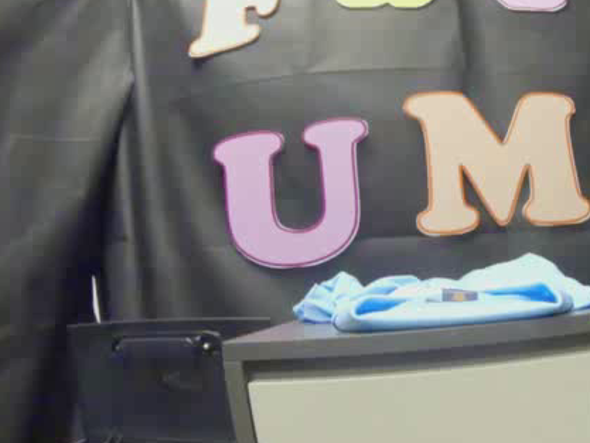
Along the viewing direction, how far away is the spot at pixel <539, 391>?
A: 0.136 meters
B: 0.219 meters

B

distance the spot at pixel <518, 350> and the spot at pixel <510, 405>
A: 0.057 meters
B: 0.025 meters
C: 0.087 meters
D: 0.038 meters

D

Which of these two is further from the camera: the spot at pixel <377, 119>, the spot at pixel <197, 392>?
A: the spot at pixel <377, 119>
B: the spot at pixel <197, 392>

A

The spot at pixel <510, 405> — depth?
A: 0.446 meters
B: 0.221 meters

B

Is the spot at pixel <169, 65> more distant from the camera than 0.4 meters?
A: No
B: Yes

B

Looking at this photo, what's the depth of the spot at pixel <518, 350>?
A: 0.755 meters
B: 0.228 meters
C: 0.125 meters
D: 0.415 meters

B

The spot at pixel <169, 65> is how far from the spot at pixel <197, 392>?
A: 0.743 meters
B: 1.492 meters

A

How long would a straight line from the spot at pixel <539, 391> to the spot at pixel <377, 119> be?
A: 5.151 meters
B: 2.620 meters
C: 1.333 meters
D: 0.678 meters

D

